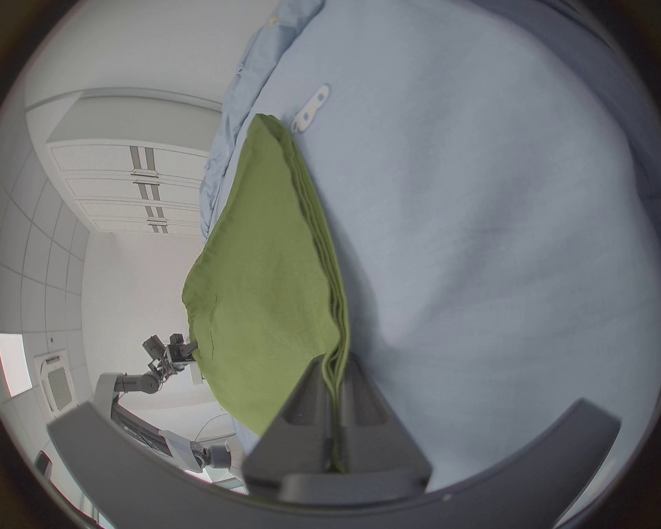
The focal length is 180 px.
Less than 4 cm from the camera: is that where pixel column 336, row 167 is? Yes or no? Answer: No.
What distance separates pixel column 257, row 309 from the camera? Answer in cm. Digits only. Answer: 14.6
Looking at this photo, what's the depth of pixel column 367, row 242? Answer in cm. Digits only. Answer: 7.1
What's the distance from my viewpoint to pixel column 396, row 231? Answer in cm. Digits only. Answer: 6.1
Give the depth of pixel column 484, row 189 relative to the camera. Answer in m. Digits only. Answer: 0.038
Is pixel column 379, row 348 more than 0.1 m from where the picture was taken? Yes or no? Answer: No.
